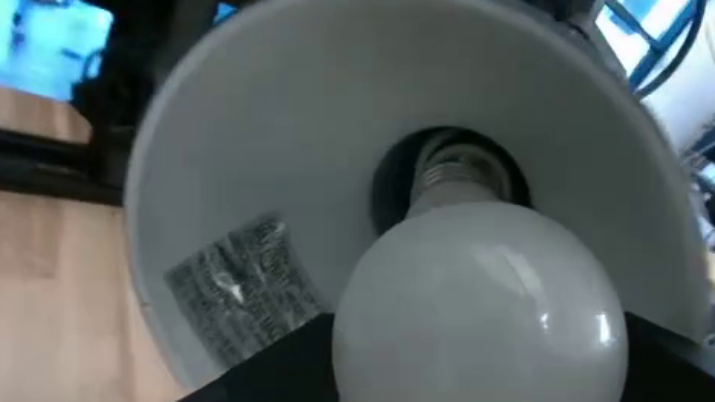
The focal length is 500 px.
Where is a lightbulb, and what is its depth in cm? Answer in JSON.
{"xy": [471, 352], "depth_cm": 7.9}
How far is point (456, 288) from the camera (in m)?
0.081
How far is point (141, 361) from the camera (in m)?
0.391
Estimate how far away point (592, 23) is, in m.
0.266
